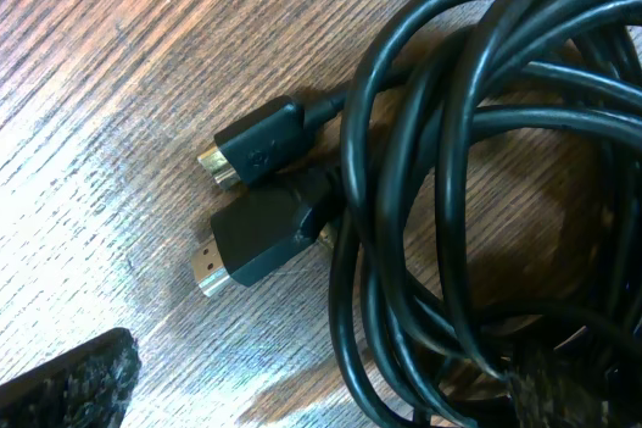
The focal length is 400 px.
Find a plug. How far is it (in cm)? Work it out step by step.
Position in the image: (267, 226)
Endpoints: (244, 194), (288, 258)
Apparent span = √((288 - 244)² + (258 - 194)²) = 78 px
Physical span ≈ 2.0 cm
Distance = focal length · physical span / apparent span = 400 · 2.0 / 78 = 10.3 cm
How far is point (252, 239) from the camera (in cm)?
9.6
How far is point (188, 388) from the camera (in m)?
0.117
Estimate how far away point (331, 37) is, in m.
0.100
